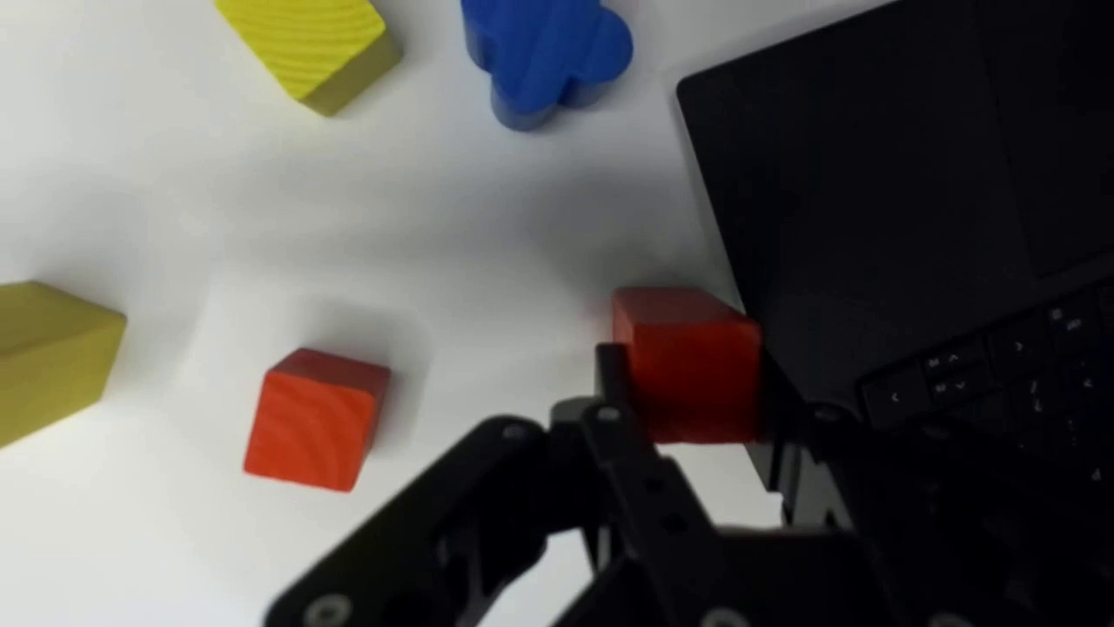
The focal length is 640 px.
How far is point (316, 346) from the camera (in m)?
0.196
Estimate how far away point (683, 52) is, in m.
0.195
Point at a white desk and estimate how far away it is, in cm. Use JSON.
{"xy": [496, 348], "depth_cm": 20.3}
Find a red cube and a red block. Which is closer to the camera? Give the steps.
Red cube: at (305, 428), depth ≈ 16.9 cm
Red block: at (694, 387), depth ≈ 14.6 cm
Comparison: 14.6 < 16.9
Answer: red block
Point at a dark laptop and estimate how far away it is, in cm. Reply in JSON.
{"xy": [854, 201], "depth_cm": 20.4}
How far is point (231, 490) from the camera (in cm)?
20.1
